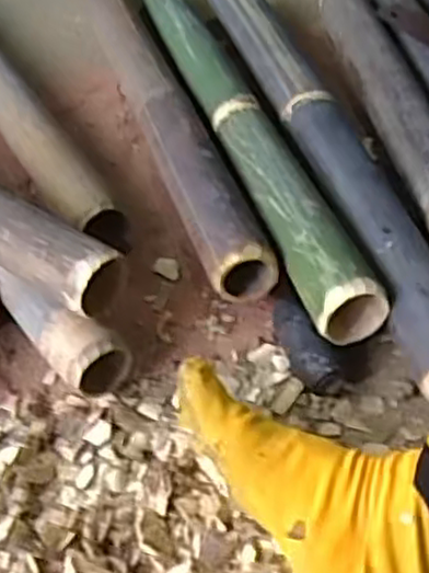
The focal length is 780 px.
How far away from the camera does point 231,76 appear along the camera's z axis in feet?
2.706

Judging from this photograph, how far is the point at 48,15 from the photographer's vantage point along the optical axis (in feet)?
3.521

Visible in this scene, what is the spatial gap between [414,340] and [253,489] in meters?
0.177

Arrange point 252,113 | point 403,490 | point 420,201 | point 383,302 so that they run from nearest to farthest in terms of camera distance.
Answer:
point 403,490, point 383,302, point 420,201, point 252,113

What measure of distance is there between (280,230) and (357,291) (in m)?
0.099

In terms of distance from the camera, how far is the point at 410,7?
2.880ft

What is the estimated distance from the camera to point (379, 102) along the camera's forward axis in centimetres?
78.5

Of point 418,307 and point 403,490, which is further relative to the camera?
point 418,307

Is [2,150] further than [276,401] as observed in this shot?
Yes

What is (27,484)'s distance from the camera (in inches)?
22.78

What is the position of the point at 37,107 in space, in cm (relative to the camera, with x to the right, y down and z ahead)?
(-19.0, -19.1, 82.8)

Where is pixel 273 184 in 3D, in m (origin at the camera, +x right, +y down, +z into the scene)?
(0.052, -0.090, 0.686)

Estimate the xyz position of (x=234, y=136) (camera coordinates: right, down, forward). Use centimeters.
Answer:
(2.0, -14.6, 75.5)

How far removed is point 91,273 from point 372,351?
241mm

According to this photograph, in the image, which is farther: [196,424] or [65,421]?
[65,421]

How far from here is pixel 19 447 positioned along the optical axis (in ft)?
1.935

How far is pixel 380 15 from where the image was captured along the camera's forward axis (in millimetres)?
883

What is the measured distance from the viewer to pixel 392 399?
615 mm

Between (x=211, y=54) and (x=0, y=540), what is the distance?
1.824 feet

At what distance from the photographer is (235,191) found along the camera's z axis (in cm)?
69.9

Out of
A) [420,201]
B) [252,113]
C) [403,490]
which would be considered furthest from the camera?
[252,113]

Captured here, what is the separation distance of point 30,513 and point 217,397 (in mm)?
167

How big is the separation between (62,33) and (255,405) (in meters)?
0.644
